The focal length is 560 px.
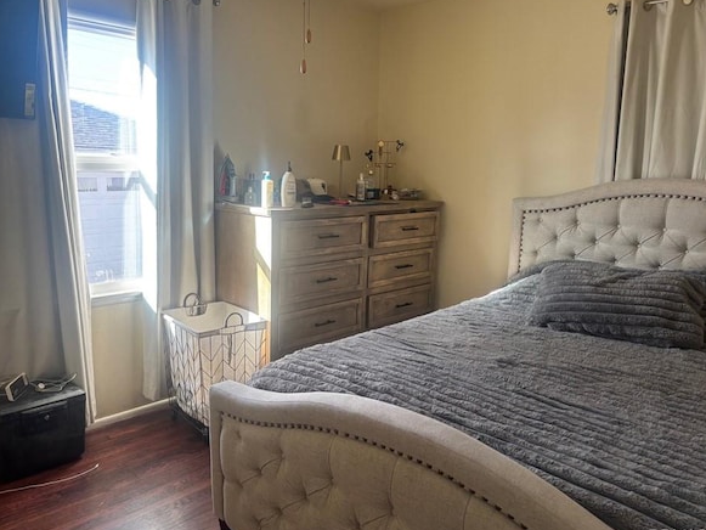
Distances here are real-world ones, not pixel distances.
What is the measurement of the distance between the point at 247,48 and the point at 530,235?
1.90 meters

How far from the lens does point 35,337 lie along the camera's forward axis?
8.30 feet

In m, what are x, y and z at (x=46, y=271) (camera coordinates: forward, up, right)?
(2.50, -0.03, -1.38)

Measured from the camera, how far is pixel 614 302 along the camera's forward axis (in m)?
2.20

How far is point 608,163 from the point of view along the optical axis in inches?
111

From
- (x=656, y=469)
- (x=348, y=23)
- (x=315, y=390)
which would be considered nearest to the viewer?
(x=656, y=469)

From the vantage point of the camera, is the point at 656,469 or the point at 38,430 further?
the point at 38,430

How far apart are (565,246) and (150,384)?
2.28 metres

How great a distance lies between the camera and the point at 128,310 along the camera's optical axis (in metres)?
2.86

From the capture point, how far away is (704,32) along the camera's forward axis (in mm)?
2529

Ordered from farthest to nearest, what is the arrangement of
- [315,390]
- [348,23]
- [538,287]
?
[348,23] → [538,287] → [315,390]

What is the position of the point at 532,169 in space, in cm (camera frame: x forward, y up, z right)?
(319, 55, 103)

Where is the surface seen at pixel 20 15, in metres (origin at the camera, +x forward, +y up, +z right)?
(2.25, 1.02, -1.36)

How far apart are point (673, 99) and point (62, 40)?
2.78m

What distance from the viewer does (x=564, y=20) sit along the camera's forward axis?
2.98 m

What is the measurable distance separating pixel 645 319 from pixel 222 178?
2.15 meters

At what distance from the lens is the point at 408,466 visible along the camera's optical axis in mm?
1260

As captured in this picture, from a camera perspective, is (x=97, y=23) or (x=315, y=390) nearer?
(x=315, y=390)

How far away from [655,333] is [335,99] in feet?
7.84

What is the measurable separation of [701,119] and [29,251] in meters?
3.07

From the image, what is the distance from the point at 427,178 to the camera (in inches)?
145

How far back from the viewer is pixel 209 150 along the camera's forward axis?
292cm

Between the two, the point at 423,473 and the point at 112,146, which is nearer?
the point at 423,473
